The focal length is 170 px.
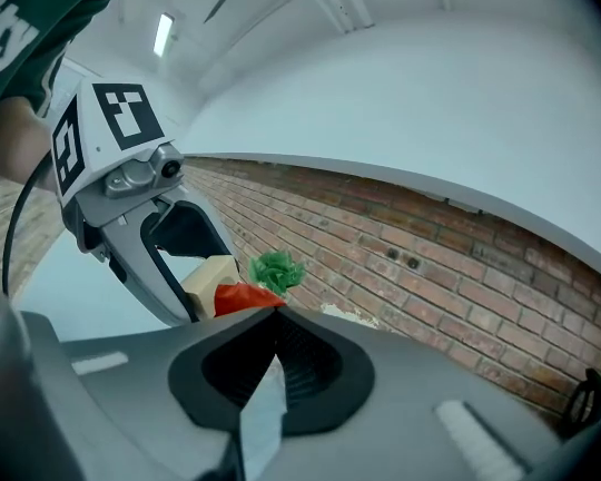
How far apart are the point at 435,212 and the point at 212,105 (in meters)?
3.429

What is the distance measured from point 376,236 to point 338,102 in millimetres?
628

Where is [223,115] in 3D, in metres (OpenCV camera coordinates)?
(-0.873, -1.461, 1.534)

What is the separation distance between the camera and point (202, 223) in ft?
0.482

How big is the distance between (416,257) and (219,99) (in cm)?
317.3

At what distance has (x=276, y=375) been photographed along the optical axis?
1.251ft

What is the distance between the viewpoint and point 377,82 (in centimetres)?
54.9

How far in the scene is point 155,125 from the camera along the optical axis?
84 millimetres

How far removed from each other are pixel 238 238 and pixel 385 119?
930 millimetres

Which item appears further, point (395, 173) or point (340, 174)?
point (340, 174)

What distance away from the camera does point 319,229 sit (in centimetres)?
69.6

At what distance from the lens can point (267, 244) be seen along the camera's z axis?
82.9cm

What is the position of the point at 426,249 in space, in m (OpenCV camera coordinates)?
(0.396, 0.035, 0.476)

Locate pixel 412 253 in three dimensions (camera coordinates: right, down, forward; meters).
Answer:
(0.357, 0.045, 0.498)

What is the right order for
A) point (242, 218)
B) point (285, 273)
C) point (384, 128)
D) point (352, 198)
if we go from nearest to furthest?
point (285, 273)
point (384, 128)
point (352, 198)
point (242, 218)

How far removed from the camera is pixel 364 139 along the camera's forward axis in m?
0.532

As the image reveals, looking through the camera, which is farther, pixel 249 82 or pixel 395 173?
pixel 249 82

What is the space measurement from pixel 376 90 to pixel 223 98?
2495 mm

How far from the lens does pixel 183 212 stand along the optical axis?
0.445ft

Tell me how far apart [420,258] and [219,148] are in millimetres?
1547

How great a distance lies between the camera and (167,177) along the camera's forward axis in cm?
10.7

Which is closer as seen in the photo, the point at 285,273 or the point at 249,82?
the point at 285,273

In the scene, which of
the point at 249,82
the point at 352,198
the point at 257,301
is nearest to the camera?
the point at 257,301
